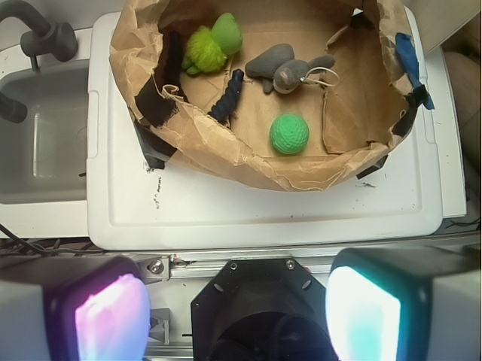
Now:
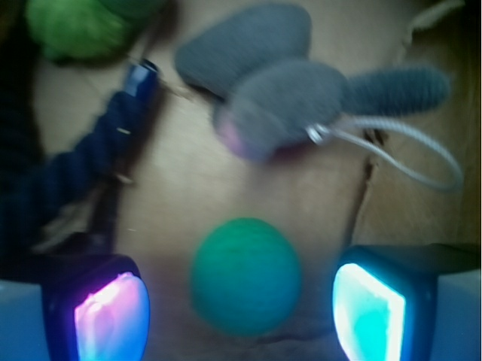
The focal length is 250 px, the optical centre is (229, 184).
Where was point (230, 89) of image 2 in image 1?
[273, 72]
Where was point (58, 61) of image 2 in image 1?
[193, 75]
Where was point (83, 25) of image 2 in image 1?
[216, 58]
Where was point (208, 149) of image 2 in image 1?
[263, 100]
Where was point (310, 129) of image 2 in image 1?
[301, 78]
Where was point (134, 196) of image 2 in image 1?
[236, 122]
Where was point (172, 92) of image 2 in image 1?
[244, 81]
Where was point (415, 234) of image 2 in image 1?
[349, 119]
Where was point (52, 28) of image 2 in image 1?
[203, 60]
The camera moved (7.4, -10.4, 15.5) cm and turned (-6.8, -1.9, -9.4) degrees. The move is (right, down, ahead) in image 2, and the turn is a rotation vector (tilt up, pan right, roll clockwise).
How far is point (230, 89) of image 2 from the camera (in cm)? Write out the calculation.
Match in image 1: (273, 72)
Lens distortion: small
With the camera's turn undone = (273, 72) rotated by (6.8, 1.9, 9.4) degrees = (306, 44)
Disparity in x = 306 - 230 = 76 px
Pixels from centre = 306 - 229 = 77 px
Depth = (focal length * move right - pixels from centre * move ahead) / disparity = (250 * 7.4 - 77 * 15.5) / 76 = (1850 - 1193.5) / 76 = 656.5 / 76 = 8.6 cm
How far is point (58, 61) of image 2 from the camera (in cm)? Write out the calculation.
Match in image 1: (193, 75)
Lens distortion: too large to triangulate
Depth: about 11.2 cm
